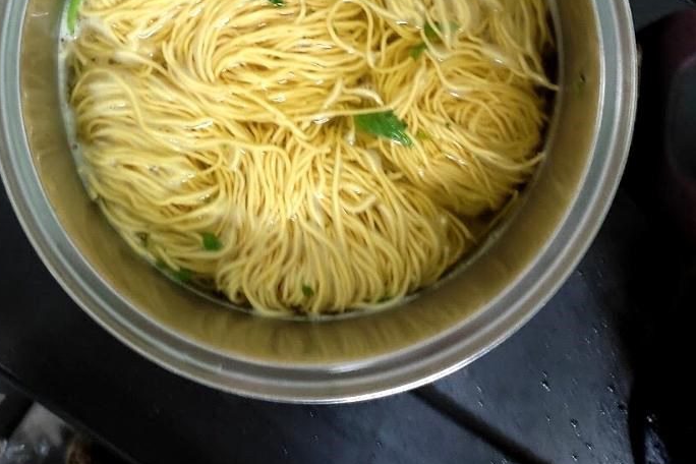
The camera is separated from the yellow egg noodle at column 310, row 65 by 15.7in.
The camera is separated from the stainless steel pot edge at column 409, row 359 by 14.1in.
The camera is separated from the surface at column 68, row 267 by 14.2in.
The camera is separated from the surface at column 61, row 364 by 15.6in.
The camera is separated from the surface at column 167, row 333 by 14.2in.
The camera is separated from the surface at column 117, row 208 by 15.6in.
